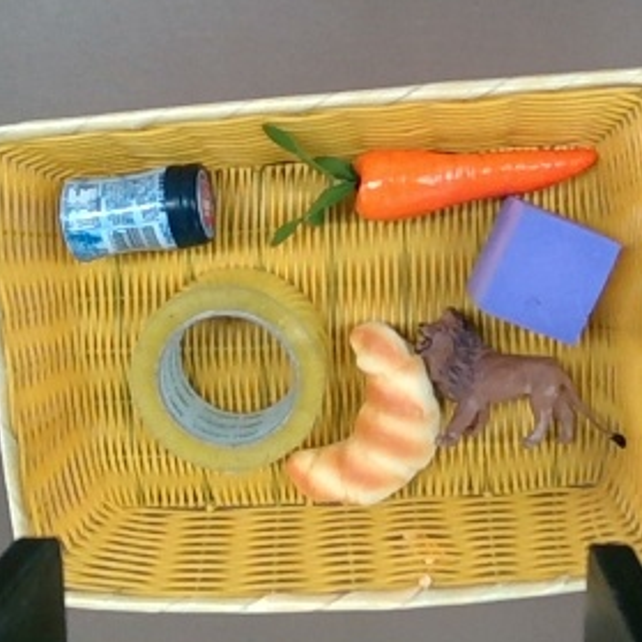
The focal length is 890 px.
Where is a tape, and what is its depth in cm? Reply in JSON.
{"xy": [215, 438], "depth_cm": 52.2}
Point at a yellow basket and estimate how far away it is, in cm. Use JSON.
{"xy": [159, 535], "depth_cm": 55.4}
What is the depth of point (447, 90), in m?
0.468
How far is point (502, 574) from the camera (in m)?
0.511
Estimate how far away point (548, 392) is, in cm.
52.9
